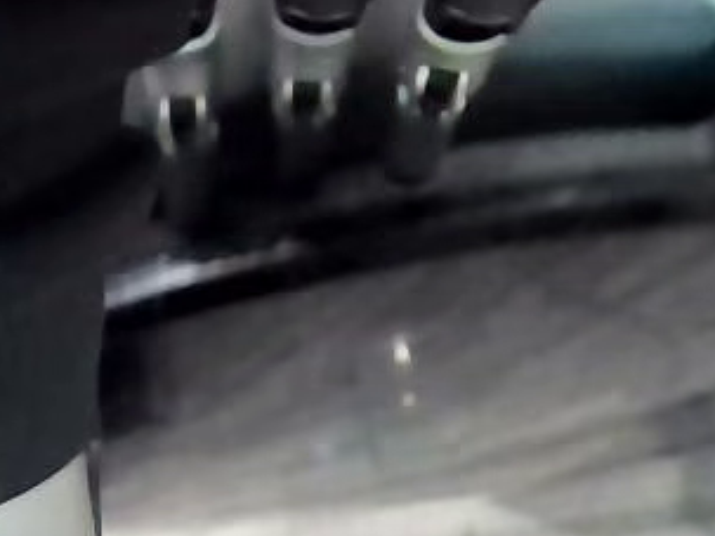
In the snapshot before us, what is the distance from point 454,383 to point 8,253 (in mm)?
133

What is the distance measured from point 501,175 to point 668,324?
0.185 feet

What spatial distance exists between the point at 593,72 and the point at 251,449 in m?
0.128

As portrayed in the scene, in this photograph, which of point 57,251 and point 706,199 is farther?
point 706,199

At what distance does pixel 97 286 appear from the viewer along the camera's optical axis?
0.207 feet

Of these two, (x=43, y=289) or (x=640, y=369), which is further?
(x=640, y=369)

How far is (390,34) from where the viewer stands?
0.105 m

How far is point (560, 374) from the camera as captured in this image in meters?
0.173

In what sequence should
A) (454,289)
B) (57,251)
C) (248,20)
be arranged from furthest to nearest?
(454,289) → (248,20) → (57,251)

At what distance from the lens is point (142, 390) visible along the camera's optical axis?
0.148m

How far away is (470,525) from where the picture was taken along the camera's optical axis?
0.722 metres

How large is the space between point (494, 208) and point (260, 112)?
0.040 meters

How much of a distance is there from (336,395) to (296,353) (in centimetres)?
3.1

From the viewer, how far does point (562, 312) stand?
0.140 metres

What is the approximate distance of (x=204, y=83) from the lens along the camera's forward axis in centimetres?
10.4

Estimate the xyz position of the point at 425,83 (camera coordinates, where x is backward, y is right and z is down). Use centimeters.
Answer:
(-11.1, 1.0, -2.8)

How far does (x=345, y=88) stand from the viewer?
0.110 m

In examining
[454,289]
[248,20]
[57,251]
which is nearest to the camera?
[57,251]

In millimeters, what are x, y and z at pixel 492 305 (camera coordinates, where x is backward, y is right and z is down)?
(-136, 25, 7)

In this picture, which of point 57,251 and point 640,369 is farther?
point 640,369

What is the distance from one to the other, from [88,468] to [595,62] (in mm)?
119

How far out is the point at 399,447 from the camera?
0.695 feet

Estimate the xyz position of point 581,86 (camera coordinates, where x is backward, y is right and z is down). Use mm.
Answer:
(-141, 42, -35)
